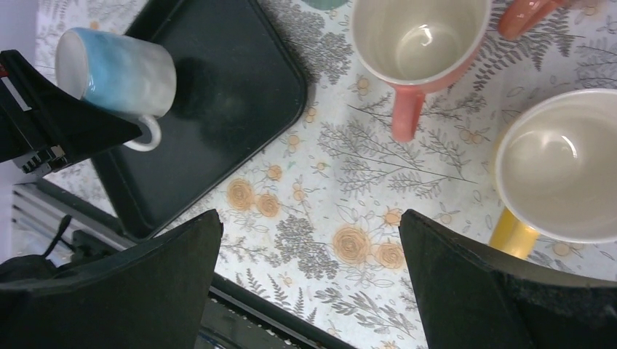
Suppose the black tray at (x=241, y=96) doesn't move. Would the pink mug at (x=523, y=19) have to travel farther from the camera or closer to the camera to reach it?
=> farther
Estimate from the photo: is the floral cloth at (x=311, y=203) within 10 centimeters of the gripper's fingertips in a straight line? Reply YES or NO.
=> NO.
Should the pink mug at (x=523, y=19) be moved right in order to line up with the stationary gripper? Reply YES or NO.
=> NO.
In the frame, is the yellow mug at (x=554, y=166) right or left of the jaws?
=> right
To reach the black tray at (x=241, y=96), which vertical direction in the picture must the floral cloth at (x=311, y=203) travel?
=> up
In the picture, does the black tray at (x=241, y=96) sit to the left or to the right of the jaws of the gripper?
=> left
